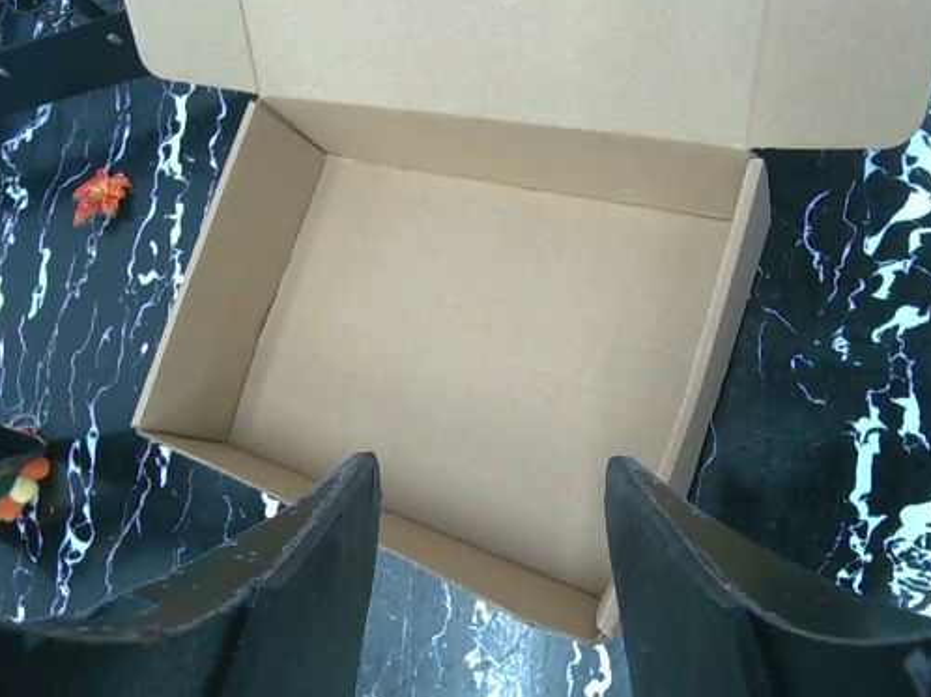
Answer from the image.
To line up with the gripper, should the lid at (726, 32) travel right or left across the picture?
Left.
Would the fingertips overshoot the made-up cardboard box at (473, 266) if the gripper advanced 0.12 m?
No.
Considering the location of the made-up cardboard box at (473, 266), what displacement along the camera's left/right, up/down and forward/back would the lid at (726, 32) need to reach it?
0.091 m to the left / 0.061 m down / 0.126 m forward.
